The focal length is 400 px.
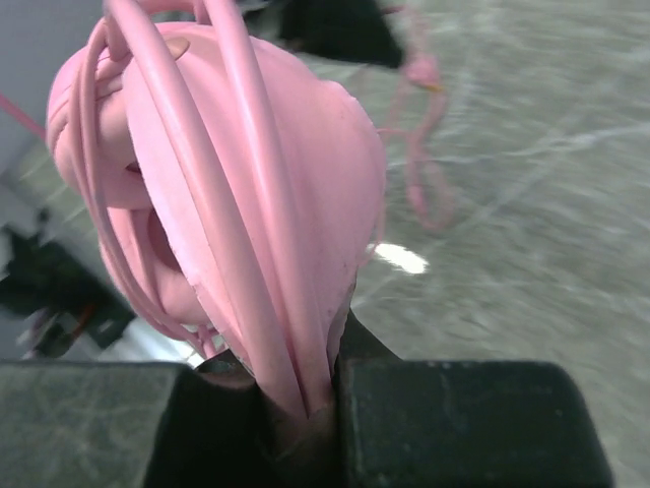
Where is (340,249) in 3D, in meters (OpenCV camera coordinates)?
(0.002, 0.002, 0.080)

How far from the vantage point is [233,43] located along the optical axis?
0.073 m

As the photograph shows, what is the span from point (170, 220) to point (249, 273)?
0.018 m

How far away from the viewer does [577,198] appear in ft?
1.355

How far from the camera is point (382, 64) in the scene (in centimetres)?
29.8

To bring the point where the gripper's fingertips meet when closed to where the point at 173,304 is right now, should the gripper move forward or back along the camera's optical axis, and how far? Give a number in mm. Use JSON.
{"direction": "forward", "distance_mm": 39}

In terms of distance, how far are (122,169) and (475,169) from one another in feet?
1.292

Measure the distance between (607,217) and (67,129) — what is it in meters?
0.456

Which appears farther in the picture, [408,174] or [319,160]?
[408,174]

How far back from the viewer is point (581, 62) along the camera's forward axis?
449mm

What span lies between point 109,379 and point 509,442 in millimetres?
32

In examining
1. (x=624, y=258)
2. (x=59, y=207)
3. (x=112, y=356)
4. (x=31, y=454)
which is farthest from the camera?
(x=59, y=207)

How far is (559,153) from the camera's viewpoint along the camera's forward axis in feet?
1.411

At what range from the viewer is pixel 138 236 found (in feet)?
0.610

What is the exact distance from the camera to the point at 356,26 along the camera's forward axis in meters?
0.273

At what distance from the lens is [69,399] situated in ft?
0.105

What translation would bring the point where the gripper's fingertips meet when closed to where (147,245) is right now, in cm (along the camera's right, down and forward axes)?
(-8.2, -1.7, 3.8)

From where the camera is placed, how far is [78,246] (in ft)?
1.929

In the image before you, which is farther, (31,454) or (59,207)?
(59,207)

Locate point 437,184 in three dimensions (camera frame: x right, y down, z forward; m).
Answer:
(0.121, -0.066, 0.459)

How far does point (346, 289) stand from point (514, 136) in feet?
1.431

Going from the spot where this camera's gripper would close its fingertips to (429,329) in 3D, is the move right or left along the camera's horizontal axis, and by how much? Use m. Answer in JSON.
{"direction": "right", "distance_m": 0.107}

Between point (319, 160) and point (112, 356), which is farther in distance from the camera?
point (112, 356)

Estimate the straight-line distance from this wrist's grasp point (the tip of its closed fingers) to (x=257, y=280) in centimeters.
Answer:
8.7

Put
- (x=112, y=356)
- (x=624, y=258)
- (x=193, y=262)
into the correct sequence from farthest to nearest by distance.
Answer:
(x=112, y=356) → (x=624, y=258) → (x=193, y=262)

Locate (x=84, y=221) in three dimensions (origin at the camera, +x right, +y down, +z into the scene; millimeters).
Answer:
(-375, -31, 599)

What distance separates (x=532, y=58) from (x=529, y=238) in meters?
0.221
